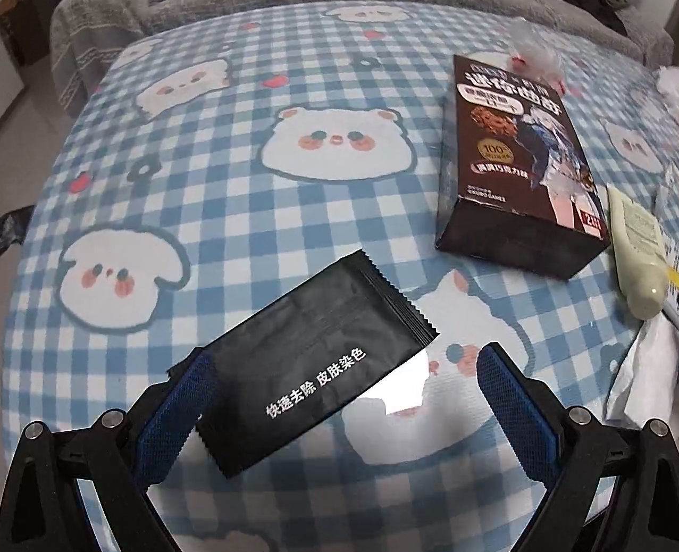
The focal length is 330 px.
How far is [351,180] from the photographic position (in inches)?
7.60

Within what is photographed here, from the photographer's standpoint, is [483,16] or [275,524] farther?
[483,16]

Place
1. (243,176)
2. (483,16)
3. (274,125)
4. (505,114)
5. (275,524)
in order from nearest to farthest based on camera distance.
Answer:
(275,524), (505,114), (243,176), (274,125), (483,16)

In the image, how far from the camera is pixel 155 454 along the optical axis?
0.066 metres

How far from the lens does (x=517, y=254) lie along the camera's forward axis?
0.511 feet

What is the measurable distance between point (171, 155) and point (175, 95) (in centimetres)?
9.1

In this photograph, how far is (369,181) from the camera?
0.193 m

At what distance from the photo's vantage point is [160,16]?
1.811 ft

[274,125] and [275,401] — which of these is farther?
[274,125]

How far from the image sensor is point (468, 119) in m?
0.155

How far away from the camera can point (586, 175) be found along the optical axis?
14.3cm

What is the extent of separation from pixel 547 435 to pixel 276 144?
0.706ft

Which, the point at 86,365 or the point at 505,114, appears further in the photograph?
the point at 505,114

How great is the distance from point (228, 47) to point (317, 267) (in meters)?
0.294

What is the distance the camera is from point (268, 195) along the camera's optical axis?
188mm

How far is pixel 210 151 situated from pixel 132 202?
0.066 metres

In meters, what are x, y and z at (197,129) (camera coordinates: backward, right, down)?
(-0.217, -0.110, -0.111)

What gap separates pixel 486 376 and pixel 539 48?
268 mm

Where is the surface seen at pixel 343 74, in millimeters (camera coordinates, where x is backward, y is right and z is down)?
(-248, 3, -176)

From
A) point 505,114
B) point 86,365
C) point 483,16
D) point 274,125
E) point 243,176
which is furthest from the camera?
point 483,16

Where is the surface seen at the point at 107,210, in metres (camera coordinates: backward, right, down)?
(-0.185, -0.164, -0.044)

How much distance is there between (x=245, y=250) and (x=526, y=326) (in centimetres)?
15.7

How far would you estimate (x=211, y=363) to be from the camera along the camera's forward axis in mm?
111
